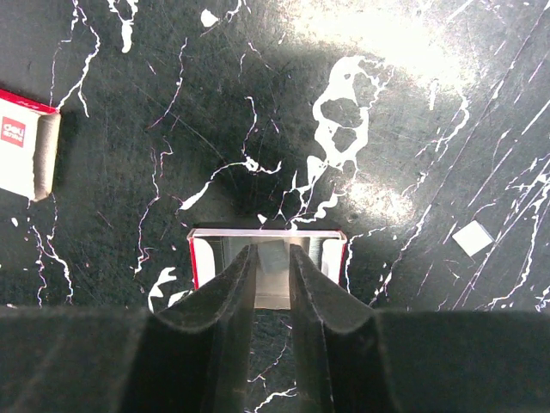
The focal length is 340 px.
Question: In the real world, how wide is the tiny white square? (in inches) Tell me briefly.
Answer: Looks like 0.5 inches.

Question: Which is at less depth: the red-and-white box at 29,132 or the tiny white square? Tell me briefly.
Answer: The red-and-white box is in front.

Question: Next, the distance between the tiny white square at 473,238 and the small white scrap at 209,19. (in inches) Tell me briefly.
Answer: 5.7 inches

